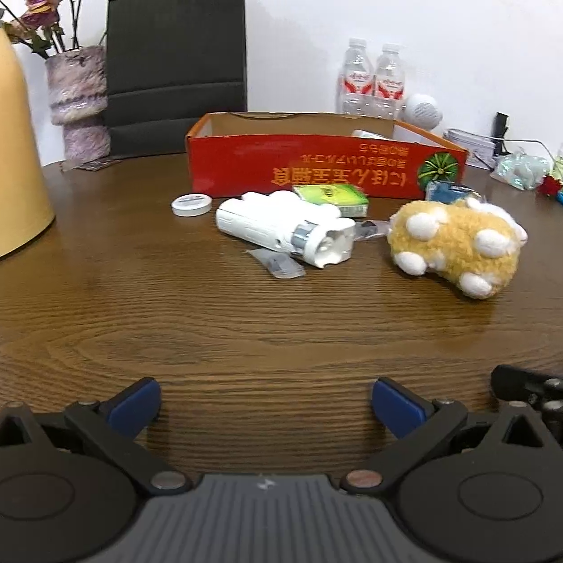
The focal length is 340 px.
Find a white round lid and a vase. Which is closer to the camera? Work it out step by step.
White round lid: at (192, 205), depth ≈ 31.2 cm
Vase: at (79, 102), depth ≈ 45.8 cm
Compare the depths: 31.2 < 45.8
Closer: white round lid
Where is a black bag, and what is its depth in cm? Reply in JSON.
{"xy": [176, 66], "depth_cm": 44.2}
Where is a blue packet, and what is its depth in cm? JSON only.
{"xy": [449, 192], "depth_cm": 31.4}
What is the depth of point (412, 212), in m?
0.21
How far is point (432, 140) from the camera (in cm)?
39.2
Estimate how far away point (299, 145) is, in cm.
31.7
